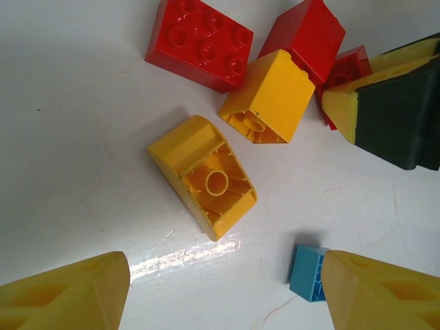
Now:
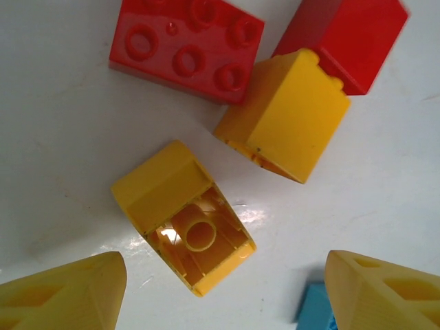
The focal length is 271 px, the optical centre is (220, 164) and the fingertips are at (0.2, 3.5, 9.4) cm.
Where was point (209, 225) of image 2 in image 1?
[223, 175]
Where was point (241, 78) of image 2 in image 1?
[241, 66]
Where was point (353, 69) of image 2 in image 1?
[314, 65]
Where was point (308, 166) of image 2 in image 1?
[290, 129]
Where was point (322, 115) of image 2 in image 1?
[297, 93]
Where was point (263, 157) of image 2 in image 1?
[260, 121]
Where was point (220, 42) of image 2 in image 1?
[226, 41]
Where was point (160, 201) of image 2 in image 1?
[189, 152]
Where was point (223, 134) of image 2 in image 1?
[227, 110]
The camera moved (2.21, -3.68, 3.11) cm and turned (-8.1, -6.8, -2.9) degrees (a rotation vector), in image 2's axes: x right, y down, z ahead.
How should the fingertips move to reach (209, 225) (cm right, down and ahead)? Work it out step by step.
Same point in image 1: (223, 175)
Lens distortion: small
With the camera's turn undone = (223, 175) rotated by (8.1, 6.8, 2.9) degrees = (256, 137)
Disparity in y = 137 - 225 = -88 px
Pixels from centre = 137 - 164 = -27 px
Depth = (focal length × move down - pixels from centre × move ahead) / disparity = (271 × (-3.68) - (-27) × 3.11) / (-88) = (-997.28 - (-83.97)) / (-88) = -913.31 / (-88) = 10.4 cm
Right of the camera = (x - centre x) × depth / focal length = (209 - 220) × 10.4 / 271 = -0.4 cm
Down from the camera = (y - centre y) × depth / focal length = (225 - 164) × 10.4 / 271 = 2.3 cm
Offset = (right, down, depth) - fingertips = (-0.4, 2.3, 10.4) - (0.2, 3.5, 9.4) = (-0.6, -1.2, 1.0) cm
Is that point where the fingertips would close? maybe
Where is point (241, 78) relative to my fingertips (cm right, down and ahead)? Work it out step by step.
Same point in image 1: (241, 66)
Lens distortion: small
With the camera's turn undone = (241, 66) rotated by (8.1, 6.8, 2.9) degrees = (283, 20)
Disparity in y = 20 - 78 = -58 px
Pixels from centre = 20 - 164 = -144 px
Depth = (focal length × move down - pixels from centre × move ahead) / disparity = (271 × (-3.68) - (-144) × 3.11) / (-58) = (-997.28 - (-447.84)) / (-58) = -549.44 / (-58) = 9.5 cm
Right of the camera = (x - centre x) × depth / focal length = (241 - 220) × 9.5 / 271 = 0.7 cm
Down from the camera = (y - centre y) × depth / focal length = (78 - 164) × 9.5 / 271 = -3.0 cm
Offset = (right, down, depth) - fingertips = (0.7, -3.0, 9.5) - (0.2, 3.5, 9.4) = (0.5, -6.5, 0.1) cm
Is that point where the fingertips would close? no
